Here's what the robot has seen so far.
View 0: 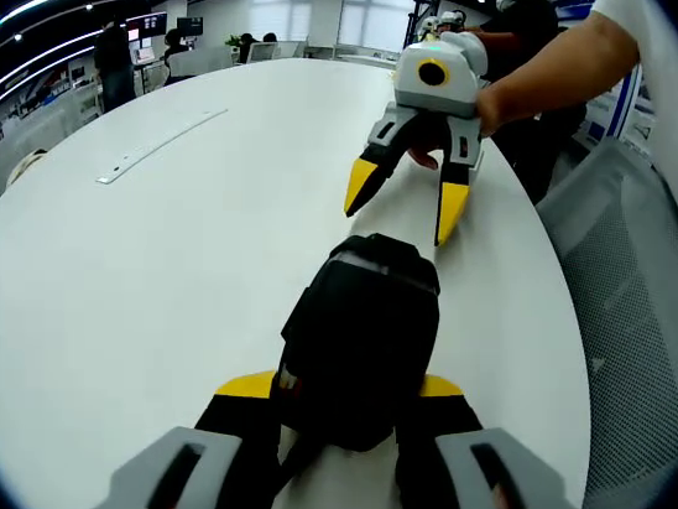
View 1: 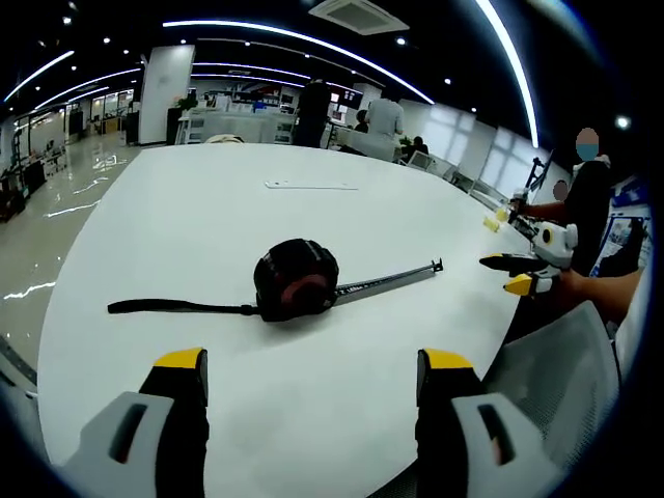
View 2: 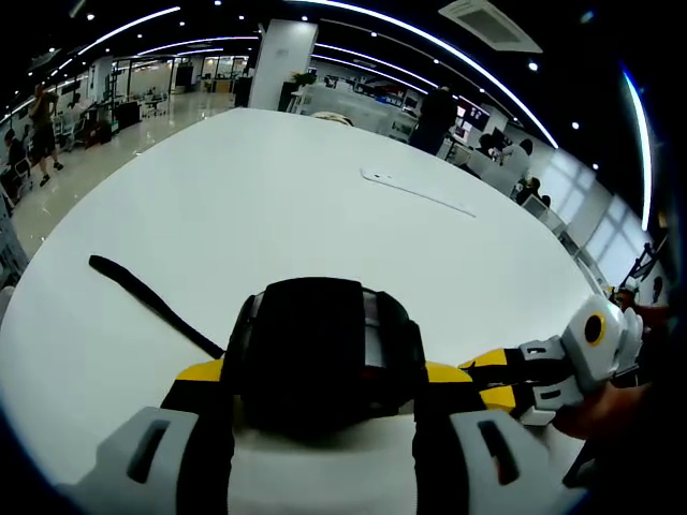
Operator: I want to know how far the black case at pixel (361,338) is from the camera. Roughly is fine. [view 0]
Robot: 0.07 m.
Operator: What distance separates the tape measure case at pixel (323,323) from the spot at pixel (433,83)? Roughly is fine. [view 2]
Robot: 7.11 m.
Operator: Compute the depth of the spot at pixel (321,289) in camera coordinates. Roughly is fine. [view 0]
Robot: 0.07 m.
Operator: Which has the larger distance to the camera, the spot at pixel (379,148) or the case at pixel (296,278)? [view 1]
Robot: The spot at pixel (379,148).
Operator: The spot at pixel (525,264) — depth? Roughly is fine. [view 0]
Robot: 0.22 m.
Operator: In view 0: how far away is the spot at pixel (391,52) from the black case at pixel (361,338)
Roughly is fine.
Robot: 5.81 m.
